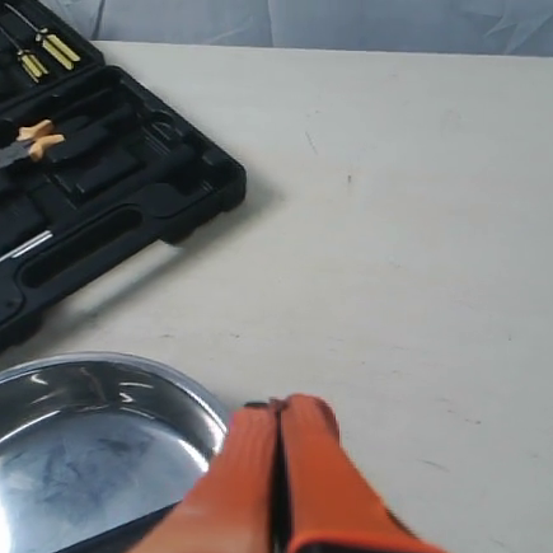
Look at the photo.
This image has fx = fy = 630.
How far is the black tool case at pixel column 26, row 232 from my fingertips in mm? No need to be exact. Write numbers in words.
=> Three hundred ninety-eight millimetres.
